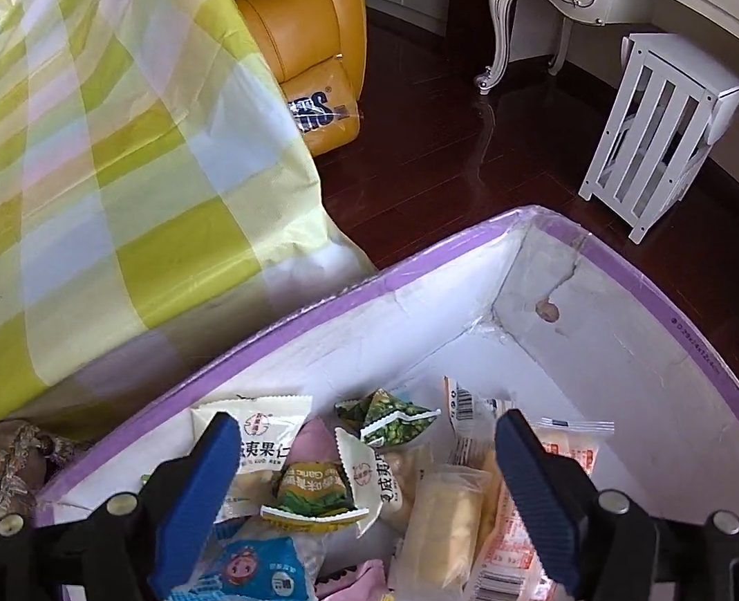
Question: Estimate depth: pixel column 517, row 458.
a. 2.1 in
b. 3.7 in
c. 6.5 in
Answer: b.

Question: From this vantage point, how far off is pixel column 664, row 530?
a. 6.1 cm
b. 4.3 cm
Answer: a.

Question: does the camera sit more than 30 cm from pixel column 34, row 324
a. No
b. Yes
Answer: a.

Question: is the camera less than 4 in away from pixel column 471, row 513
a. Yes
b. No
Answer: b.

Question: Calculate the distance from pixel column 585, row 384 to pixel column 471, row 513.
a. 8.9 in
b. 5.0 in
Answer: b.

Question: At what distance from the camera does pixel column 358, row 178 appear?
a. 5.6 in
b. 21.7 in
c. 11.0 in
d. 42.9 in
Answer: d.

